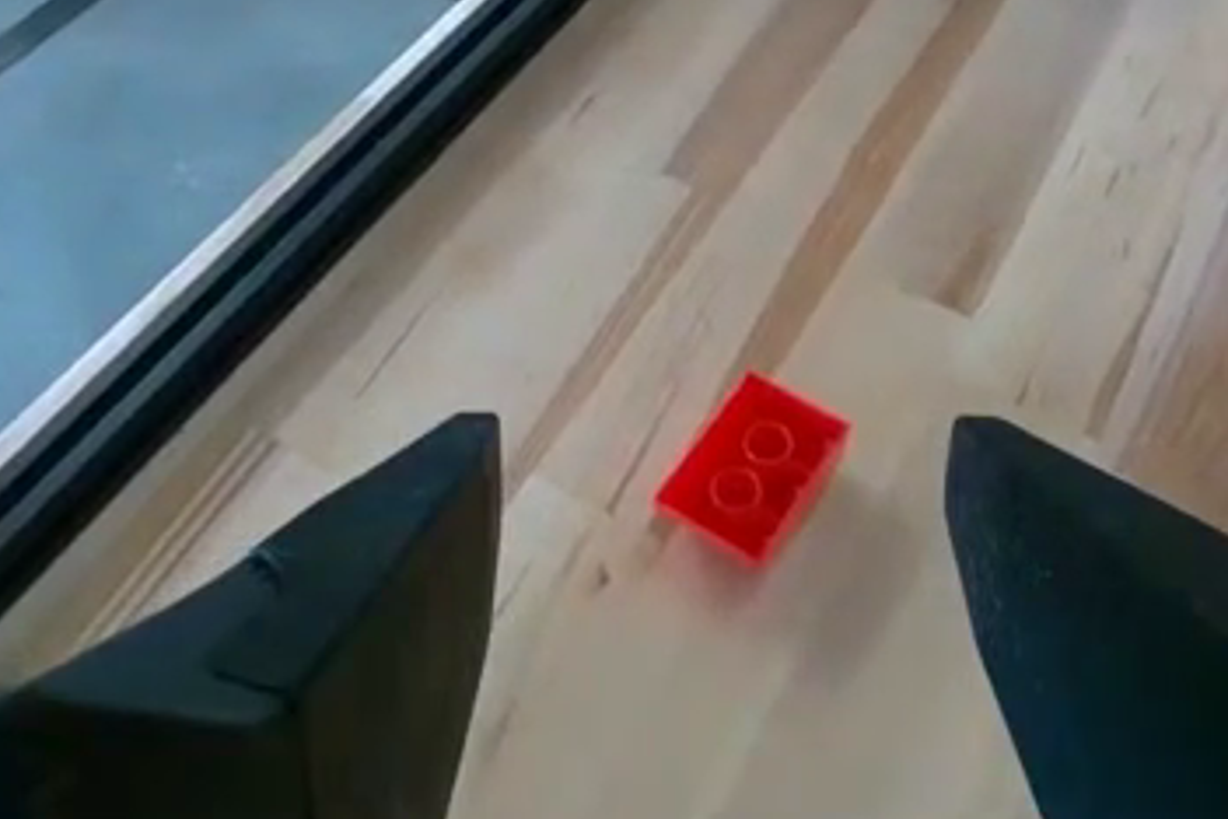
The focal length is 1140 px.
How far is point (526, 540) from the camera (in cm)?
30.5
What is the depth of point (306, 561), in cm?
7.3
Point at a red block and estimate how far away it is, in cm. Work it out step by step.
Location: (739, 491)
Opposite edges: (706, 535), (802, 401)
Span in the image = √((802 − 706)² + (535 − 401)²) = 165 px
Real span ≈ 4.5 cm
Depth = focal length × real span / span in the image = 1140 × 4.5 / 165 = 31.1 cm
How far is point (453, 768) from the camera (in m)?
0.089
